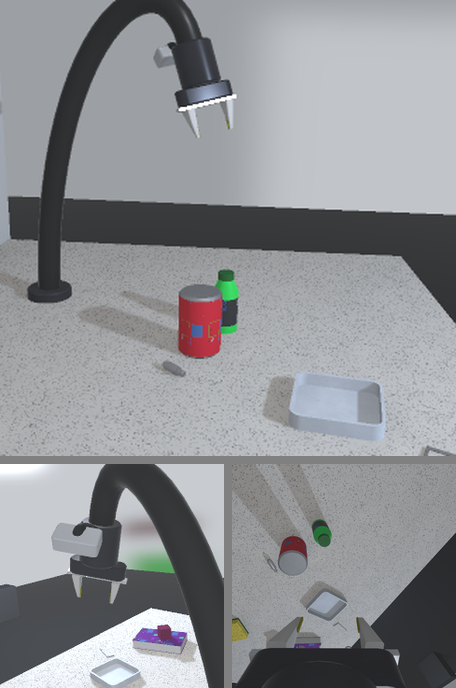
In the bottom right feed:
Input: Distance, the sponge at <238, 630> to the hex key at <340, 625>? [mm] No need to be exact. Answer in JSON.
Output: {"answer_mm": 411}
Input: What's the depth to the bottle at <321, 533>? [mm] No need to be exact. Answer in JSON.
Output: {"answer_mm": 396}
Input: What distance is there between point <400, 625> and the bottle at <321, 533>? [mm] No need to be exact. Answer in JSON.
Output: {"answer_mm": 2127}
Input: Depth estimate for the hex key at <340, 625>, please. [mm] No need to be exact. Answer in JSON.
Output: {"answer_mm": 751}
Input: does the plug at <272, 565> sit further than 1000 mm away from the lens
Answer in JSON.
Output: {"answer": false}
